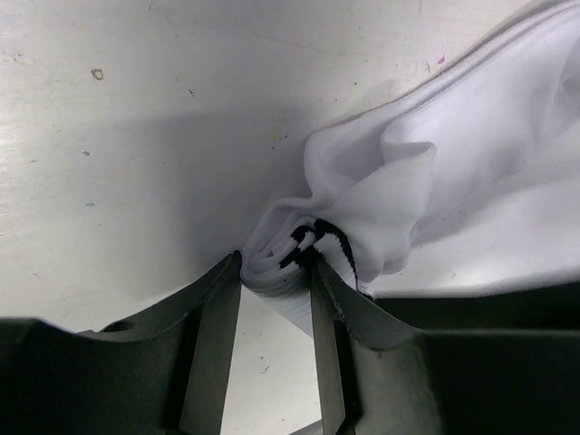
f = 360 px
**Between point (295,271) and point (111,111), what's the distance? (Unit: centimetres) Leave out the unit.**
8.9

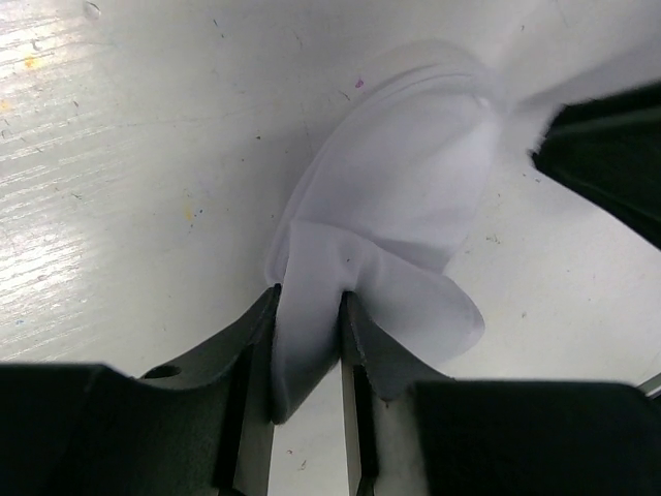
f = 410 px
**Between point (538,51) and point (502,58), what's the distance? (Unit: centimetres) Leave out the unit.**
1.8

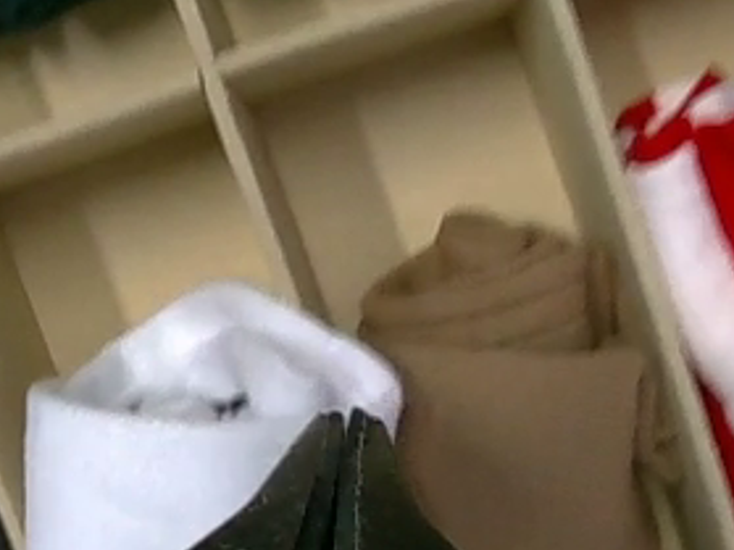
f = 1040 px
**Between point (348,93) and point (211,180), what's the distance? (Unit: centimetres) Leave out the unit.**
3.3

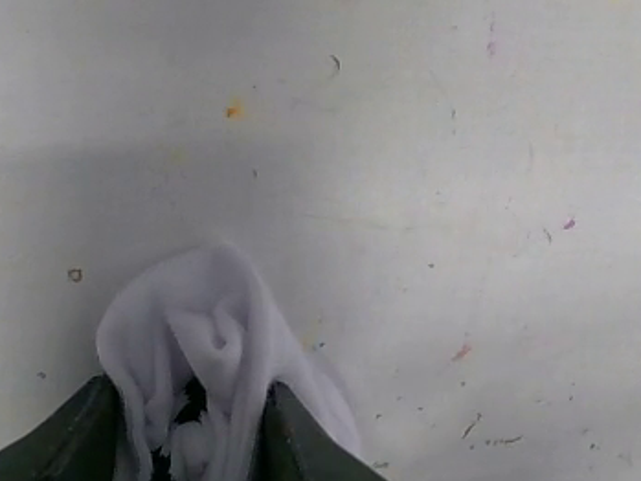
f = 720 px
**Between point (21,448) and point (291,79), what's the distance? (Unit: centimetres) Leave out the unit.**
8.2

